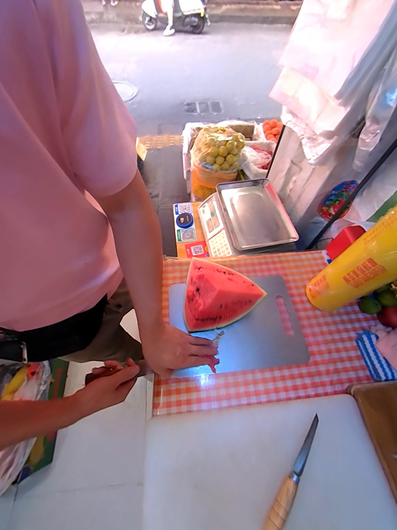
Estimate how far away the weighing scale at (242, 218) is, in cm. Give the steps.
Edge pixels: (199, 218), (289, 218)
True span ≈ 36.2 cm
Span in the image = 289 - 199 = 90 px
Focal length ≈ 200 px
Depth = focal length · true span / span in the image = 200 · 36.2 / 90 = 80.4 cm
